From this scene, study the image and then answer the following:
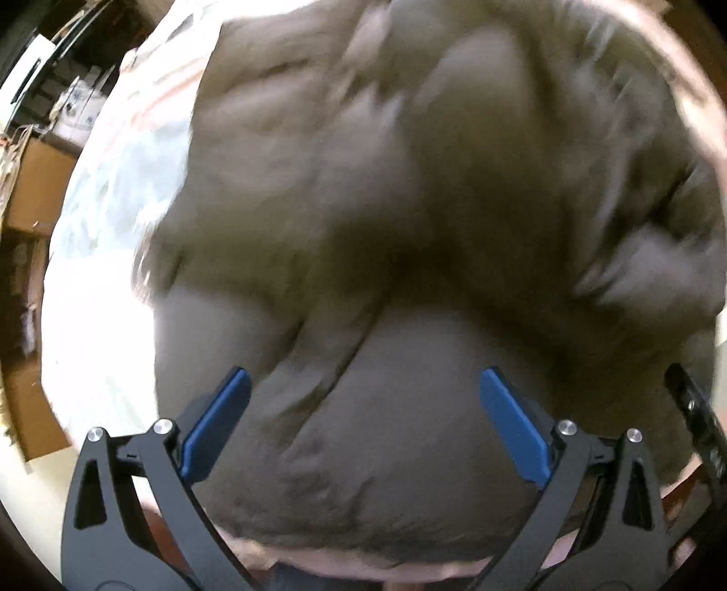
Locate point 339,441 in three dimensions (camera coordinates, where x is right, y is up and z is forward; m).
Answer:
(-0.013, -0.086, 0.142)

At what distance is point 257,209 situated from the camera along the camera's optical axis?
15.9 centimetres

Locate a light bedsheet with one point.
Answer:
[104, 281]

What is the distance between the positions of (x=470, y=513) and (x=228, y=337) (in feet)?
0.63

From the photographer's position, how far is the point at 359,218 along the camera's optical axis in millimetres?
154

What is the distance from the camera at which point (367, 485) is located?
13.5cm

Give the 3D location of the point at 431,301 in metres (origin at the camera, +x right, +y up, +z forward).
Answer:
(0.039, -0.006, 0.157)

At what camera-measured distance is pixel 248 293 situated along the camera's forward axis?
6.32 inches

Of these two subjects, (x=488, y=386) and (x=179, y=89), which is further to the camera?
(x=179, y=89)

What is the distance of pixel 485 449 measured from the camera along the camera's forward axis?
0.448 feet

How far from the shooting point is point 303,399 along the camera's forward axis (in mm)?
148

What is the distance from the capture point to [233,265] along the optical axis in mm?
163

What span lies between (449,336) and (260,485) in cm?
15.1

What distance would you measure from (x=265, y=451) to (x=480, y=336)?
0.15 m

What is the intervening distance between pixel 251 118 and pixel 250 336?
15.3 centimetres

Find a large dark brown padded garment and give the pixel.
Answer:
(409, 205)

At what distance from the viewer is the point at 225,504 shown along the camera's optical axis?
0.441 ft

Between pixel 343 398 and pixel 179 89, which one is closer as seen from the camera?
pixel 343 398
